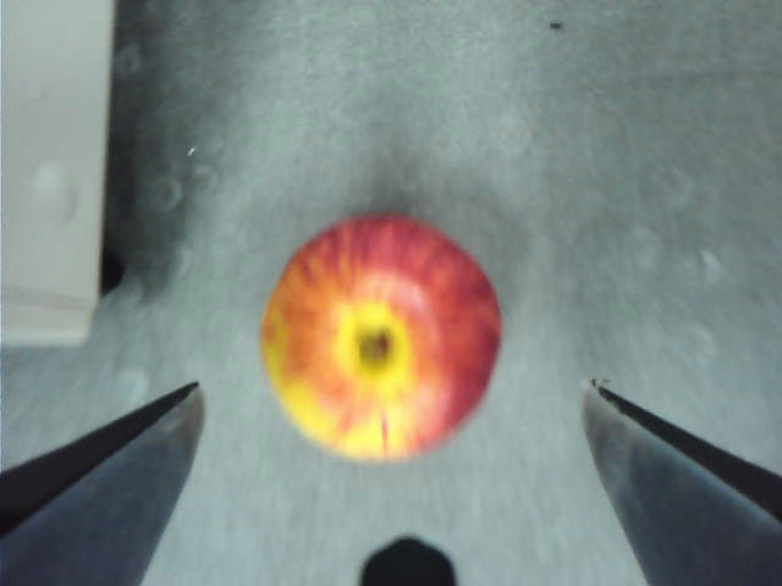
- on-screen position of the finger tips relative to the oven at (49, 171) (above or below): below
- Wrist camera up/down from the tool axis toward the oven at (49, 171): up
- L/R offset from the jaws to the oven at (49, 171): 11.1 cm to the left
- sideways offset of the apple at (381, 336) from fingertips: 0.5 cm to the left
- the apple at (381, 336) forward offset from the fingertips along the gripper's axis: 2.7 cm
